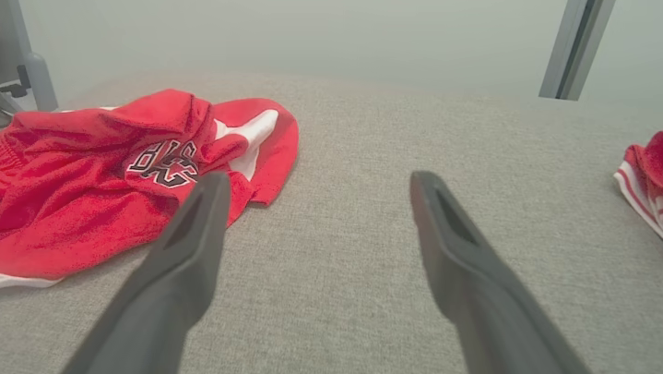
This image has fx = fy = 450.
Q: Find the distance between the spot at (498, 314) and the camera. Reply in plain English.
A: From where the picture was taken, the spot at (498, 314) is about 7.1 centimeters away.
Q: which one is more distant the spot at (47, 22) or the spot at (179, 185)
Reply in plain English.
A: Between the spot at (179, 185) and the spot at (47, 22), the one that lies farther from the camera is the spot at (47, 22).
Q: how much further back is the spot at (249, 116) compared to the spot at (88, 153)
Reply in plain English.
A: The extra depth of the spot at (249, 116) over the spot at (88, 153) is 8.5 centimeters.
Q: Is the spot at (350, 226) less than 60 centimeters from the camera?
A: Yes.
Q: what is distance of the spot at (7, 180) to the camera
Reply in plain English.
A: In this image, the depth of the spot at (7, 180) is roughly 25.4 centimeters.
